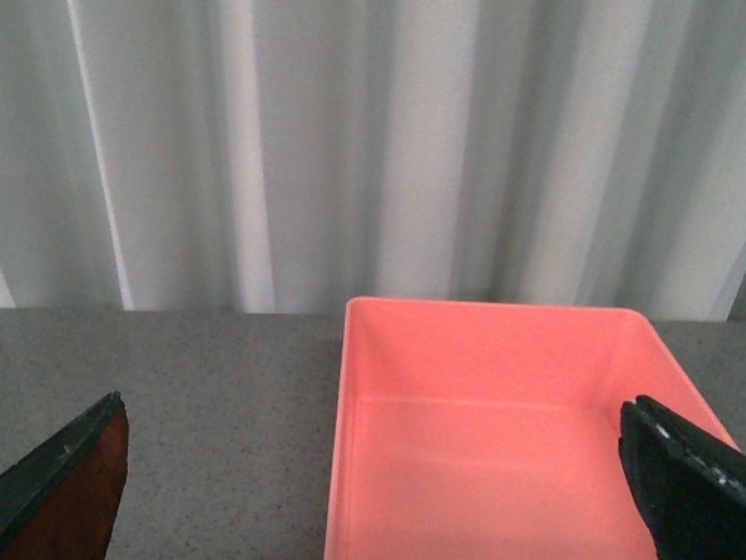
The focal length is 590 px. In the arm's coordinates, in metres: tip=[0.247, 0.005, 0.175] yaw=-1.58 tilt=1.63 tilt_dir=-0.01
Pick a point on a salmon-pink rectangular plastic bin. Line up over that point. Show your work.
Salmon-pink rectangular plastic bin: pixel (494, 467)
Spot straight below the gripper: below the picture
Offset right in the picture ≈ 0.127 m
Offset up in the picture ≈ 0.280 m
Picture right, in the arm's axes = (cos(yaw), sin(yaw)) = (cos(-1.58), sin(-1.58)) = (-0.009, -1.000)
Picture up, in the arm's axes = (-sin(yaw), cos(yaw)) = (1.000, -0.009)
Move = offset right × picture right + offset up × picture up = 0.127 × (-0.009, -1.000) + 0.280 × (1.000, -0.009) = (0.279, -0.130) m
Target = tip + move = (0.247, 0.005) + (0.279, -0.130) = (0.526, -0.125) m
Distance to move = √(0.279² + (-0.130)²) = 0.308 m
Already lined up (within 0.02 m)? 0.308 ≥ 0.02, so no
